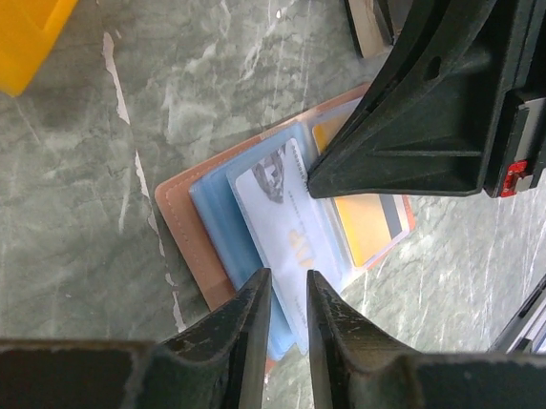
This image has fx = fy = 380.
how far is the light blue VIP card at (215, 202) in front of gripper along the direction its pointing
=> Approximately 1.0in.
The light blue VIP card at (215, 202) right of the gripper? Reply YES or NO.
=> NO.
